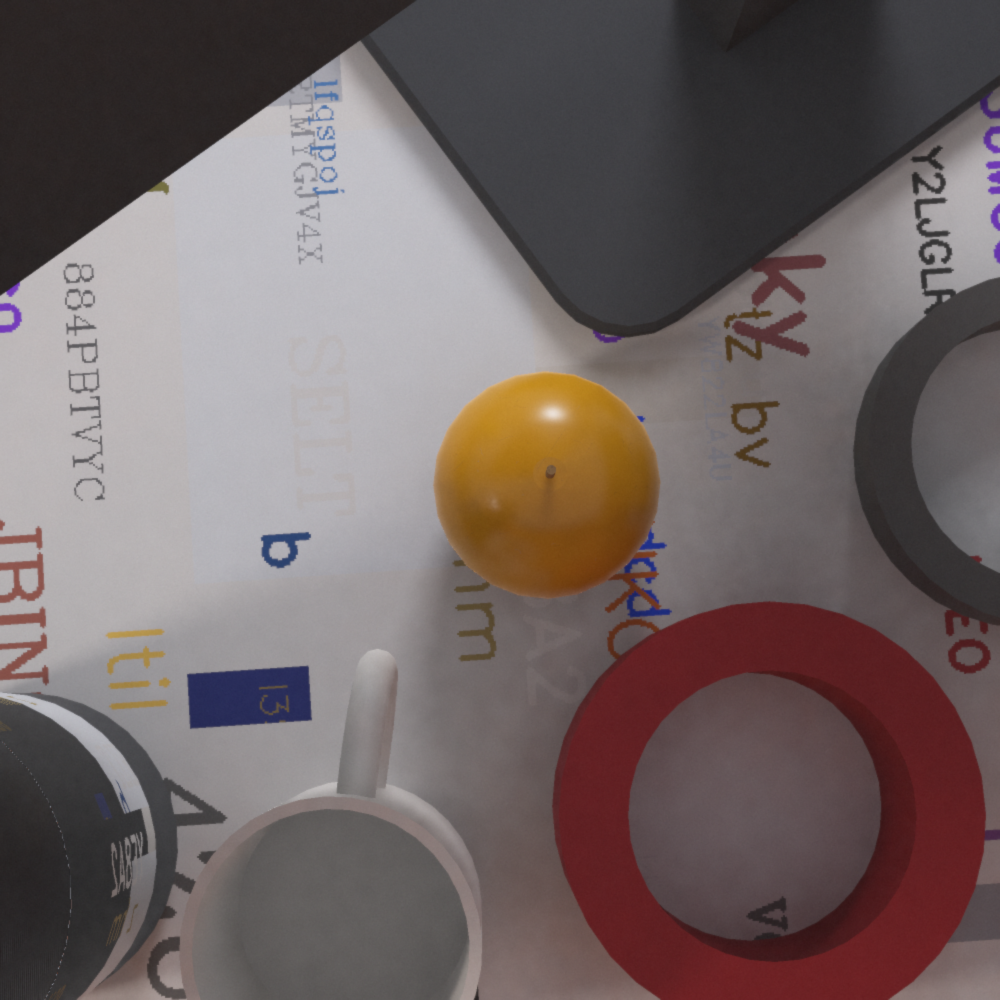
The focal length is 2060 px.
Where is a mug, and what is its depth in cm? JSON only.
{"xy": [340, 886], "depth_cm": 58.4}
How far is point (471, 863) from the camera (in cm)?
56.8
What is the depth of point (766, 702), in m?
0.59
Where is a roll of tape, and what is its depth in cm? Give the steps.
Position in the image: (903, 863)
Opposite edges: (553, 800), (984, 800)
Span in pixels = 984 - 553 = 431 px
Actual span ≈ 11.4 cm
Distance from the camera = focal length × actual span / span in pixels = 2060 × 11.4 / 431 = 54.5 cm
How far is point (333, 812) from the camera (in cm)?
58.6
